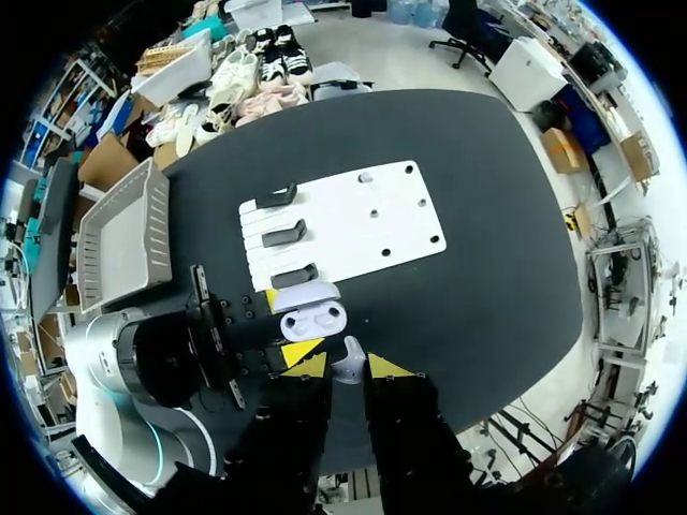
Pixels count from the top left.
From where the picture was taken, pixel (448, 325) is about 32.9 cm away.
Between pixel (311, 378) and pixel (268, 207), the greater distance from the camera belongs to pixel (268, 207).
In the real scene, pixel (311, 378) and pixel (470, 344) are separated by 33.9 cm, point to point.
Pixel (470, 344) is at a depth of 32.8 cm.
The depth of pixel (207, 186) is 33.7 cm.
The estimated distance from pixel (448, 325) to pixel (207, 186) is 48.2 cm.
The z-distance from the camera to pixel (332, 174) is 34.1 cm.
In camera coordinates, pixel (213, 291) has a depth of 32.3 cm.
